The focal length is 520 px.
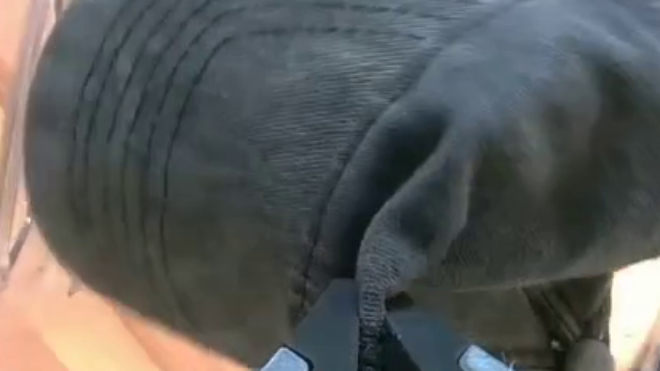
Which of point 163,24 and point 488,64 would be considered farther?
point 163,24

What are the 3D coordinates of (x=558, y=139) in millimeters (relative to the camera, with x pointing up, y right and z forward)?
(9, 47, 107)

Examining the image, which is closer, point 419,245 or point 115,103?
point 419,245

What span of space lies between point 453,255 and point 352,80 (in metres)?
0.042

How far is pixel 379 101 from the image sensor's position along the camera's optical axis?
0.349ft

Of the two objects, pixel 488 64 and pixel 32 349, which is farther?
pixel 32 349

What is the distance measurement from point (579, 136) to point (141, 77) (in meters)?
0.100

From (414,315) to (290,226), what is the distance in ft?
0.116

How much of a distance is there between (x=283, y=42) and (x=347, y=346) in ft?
0.242

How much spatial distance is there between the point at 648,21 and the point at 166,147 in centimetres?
11.1

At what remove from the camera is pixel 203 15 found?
4.99 inches

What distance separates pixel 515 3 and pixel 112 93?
3.75 inches

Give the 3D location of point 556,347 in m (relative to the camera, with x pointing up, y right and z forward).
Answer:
(-0.045, 0.063, 0.141)

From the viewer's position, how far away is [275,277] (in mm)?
113

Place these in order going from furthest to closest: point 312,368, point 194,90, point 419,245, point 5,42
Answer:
1. point 5,42
2. point 194,90
3. point 419,245
4. point 312,368

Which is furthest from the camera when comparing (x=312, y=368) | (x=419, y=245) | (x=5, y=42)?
(x=5, y=42)

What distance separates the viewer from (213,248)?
0.398 ft

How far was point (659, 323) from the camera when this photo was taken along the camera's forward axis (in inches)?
15.48

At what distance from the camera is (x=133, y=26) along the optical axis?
12.8cm

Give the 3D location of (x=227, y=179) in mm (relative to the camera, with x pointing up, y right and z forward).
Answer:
(1, -23, 118)

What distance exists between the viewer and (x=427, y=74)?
4.22 inches

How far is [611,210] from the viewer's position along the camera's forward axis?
11.3cm

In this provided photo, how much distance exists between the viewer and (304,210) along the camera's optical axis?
0.354 feet
